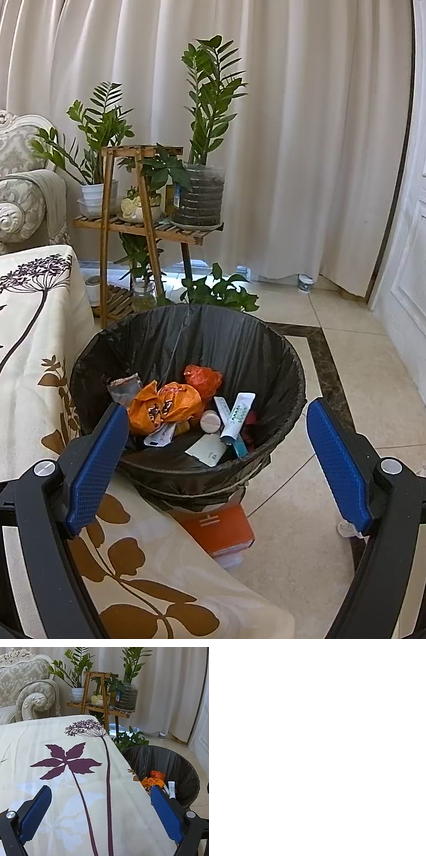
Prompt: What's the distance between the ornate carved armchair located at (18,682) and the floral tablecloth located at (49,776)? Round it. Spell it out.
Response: one hundred fifty-four centimetres

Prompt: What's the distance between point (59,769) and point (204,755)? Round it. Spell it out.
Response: one hundred sixty centimetres

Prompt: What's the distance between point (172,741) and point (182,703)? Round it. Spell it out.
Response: fifty-five centimetres

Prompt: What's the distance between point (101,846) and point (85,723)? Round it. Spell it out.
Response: thirty-five centimetres

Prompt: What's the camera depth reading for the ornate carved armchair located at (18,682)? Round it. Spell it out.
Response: one hundred sixteen centimetres

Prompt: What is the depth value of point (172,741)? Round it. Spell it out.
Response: one hundred seventy-one centimetres

